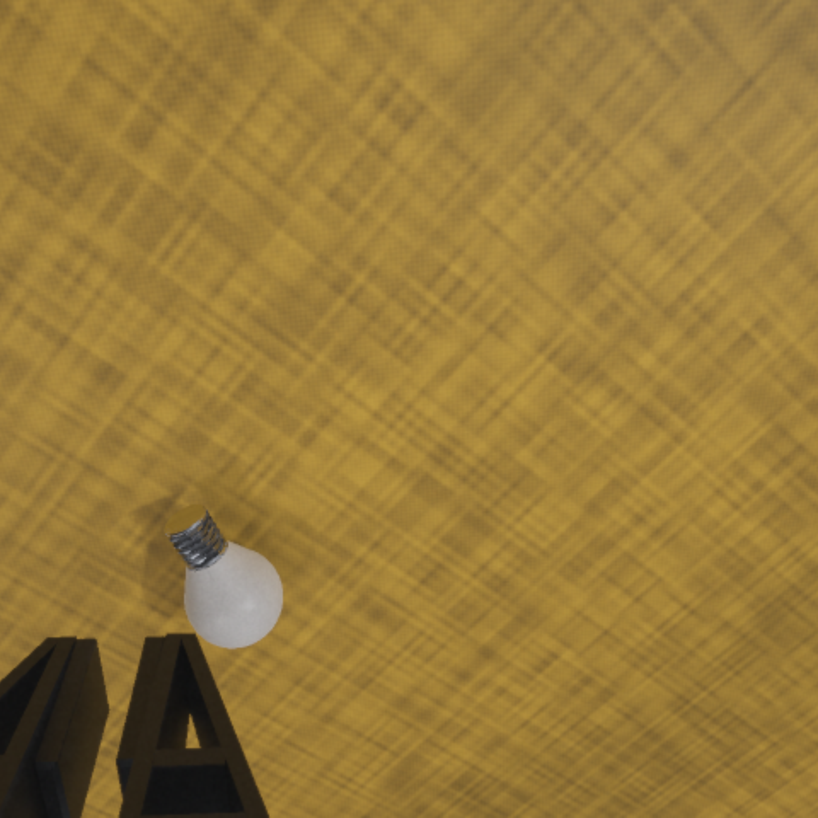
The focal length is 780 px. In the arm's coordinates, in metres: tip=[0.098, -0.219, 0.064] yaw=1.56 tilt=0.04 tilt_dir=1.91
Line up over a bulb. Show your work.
Bulb: pixel (224, 581)
Going straight down, the gripper lands at: (196, 343)
Gap right in the picture ≈ 0.004 m
Gap up in the picture ≈ -0.055 m
Picture right, in the arm's axes = (cos(yaw), sin(yaw)) = (cos(1.56), sin(1.56)) = (0.011, 1.000)
Picture up, in the arm's axes = (-sin(yaw), cos(yaw)) = (-1.000, 0.011)
Move = gap right · picture right + gap up · picture up = 0.004 · (0.011, 1.000) + (-0.055) · (-1.000, 0.011) = (0.055, 0.003) m
Target = tip + move = (0.098, -0.219) + (0.055, 0.003) = (0.153, -0.216) m
Distance to move = √(0.055² + 0.003²) = 0.055 m
Already lined up (within 0.02 m)? 0.055 ≥ 0.02, so no
